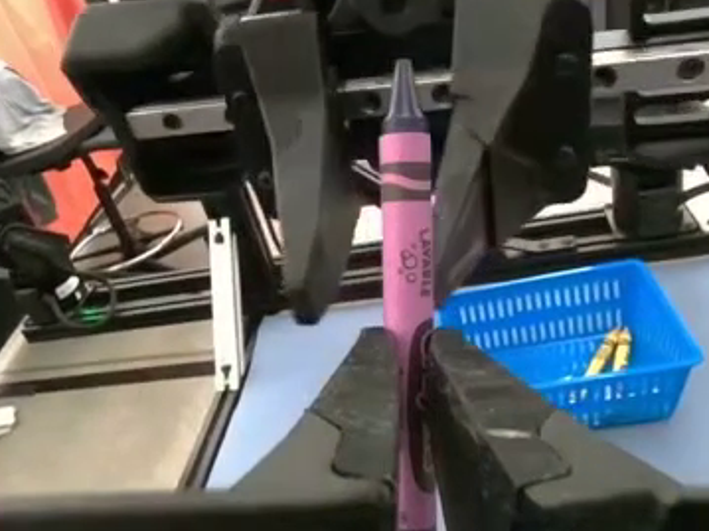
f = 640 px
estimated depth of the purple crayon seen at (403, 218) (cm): 10.3
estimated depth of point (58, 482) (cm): 166.0
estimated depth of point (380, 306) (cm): 59.6
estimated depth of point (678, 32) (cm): 16.3
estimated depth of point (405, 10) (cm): 16.8
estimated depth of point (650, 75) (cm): 16.1
